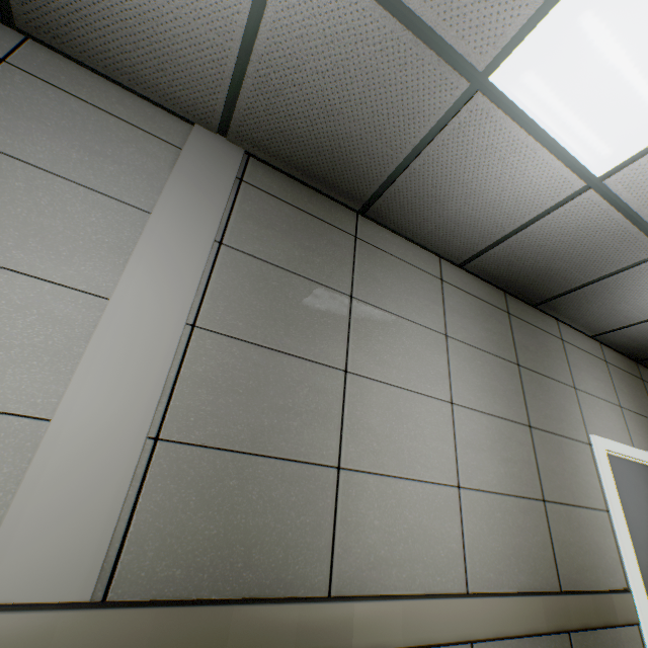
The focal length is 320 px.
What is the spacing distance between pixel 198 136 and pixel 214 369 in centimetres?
134

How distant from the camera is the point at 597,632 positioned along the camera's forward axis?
1.99 m

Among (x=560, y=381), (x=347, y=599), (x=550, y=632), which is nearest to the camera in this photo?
(x=347, y=599)

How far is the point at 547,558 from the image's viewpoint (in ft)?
6.57

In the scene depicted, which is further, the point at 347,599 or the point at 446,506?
the point at 446,506

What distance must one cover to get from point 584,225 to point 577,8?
1.33 m

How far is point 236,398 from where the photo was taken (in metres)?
1.43

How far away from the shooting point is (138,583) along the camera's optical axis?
1060mm

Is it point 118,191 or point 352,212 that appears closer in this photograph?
point 118,191

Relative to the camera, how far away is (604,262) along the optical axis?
2488mm

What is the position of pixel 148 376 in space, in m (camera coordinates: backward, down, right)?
(-1.27, 0.20, -0.69)

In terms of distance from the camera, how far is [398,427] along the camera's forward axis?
181 centimetres

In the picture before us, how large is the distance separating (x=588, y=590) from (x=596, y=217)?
93.3 inches

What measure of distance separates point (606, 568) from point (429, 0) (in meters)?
3.50

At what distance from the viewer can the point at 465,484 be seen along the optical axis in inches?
74.7

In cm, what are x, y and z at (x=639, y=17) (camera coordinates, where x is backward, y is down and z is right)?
(-129, -121, 125)

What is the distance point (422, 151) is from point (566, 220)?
1.15 m

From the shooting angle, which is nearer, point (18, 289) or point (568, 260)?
point (18, 289)

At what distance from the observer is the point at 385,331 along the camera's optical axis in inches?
80.1

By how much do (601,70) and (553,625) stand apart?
9.17ft

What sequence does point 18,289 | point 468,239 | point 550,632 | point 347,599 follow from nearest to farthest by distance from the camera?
1. point 18,289
2. point 347,599
3. point 550,632
4. point 468,239

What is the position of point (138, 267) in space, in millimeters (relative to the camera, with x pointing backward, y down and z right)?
(-1398, -243, -802)

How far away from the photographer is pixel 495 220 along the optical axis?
7.34ft
